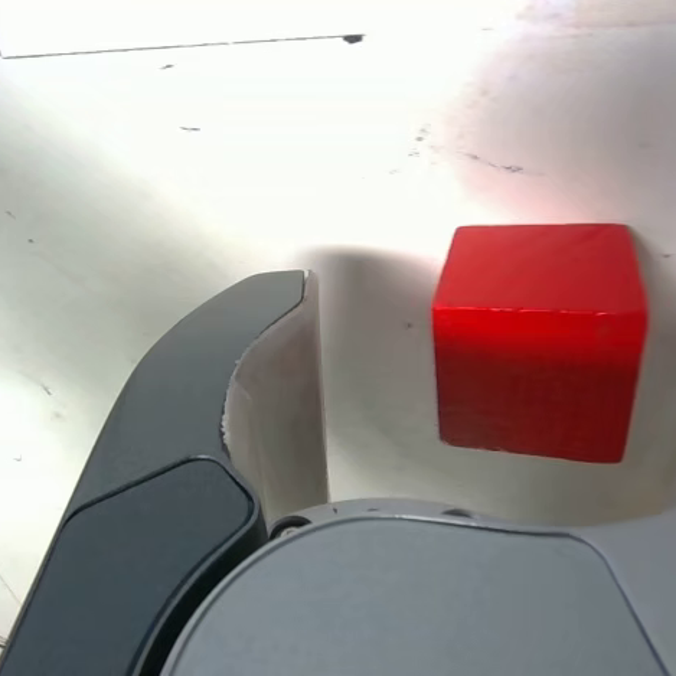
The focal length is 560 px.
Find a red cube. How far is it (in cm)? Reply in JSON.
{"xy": [542, 340], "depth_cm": 10.4}
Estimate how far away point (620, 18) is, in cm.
11.0
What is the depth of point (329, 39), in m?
0.131
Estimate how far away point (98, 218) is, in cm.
18.7
